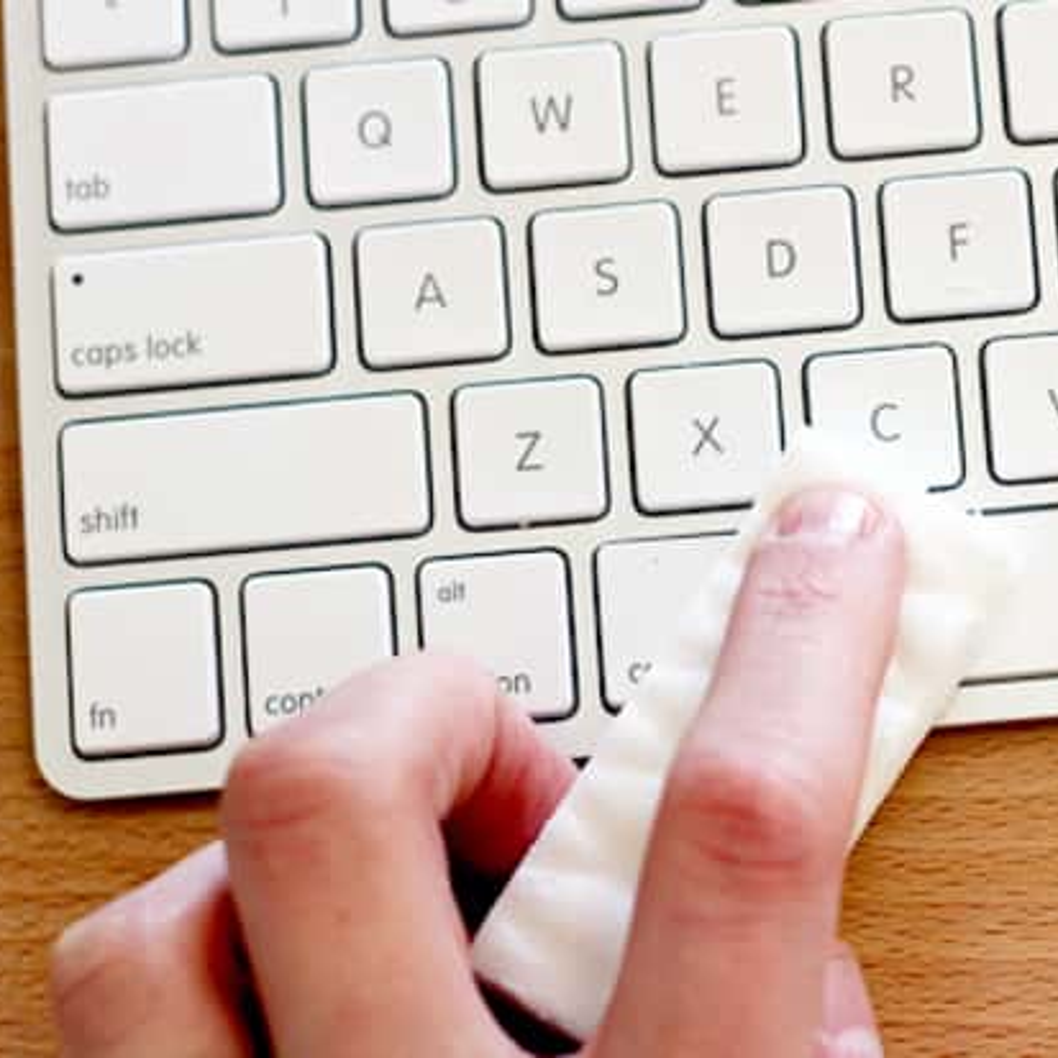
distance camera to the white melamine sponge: 0.294 meters
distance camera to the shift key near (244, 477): 0.304 meters
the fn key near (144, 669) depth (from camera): 0.303 meters
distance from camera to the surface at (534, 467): 0.302 meters
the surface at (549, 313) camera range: 0.305 meters
